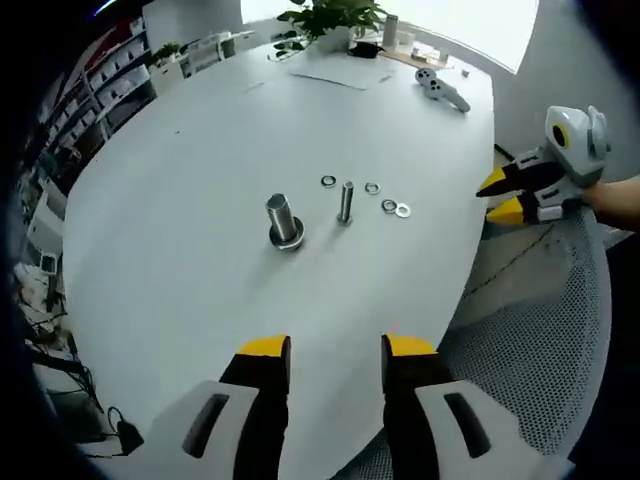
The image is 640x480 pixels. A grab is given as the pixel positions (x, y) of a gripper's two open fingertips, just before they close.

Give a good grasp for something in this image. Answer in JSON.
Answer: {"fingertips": [[265, 230], [300, 213]]}

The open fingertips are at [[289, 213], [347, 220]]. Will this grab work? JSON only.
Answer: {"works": false, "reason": "slips"}

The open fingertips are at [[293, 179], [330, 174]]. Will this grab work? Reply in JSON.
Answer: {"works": false, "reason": "misses"}

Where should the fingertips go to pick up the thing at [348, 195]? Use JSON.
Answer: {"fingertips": [[325, 207], [365, 202]]}

